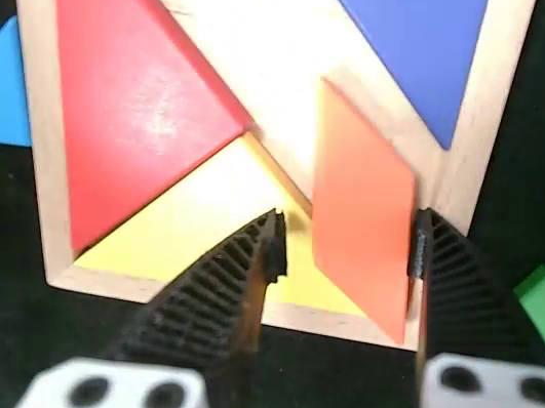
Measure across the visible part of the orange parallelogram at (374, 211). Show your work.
Real size ≈ 2.8 cm
Opposite edges: (312, 207), (414, 214)
Size in pixels = √((414 - 312)² + (214 - 207)²) = 102 px
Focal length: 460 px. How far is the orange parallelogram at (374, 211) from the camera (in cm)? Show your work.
Depth = focal length × real size / size in pixels = 460 × 2.8 / 102 = 12.6 cm
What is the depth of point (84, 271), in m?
0.147
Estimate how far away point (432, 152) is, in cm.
12.3
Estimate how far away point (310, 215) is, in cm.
13.2
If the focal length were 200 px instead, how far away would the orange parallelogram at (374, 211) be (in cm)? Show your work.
Depth = focal length × real size / size in pixels = 200 × 2.8 / 102 = 5.5 cm
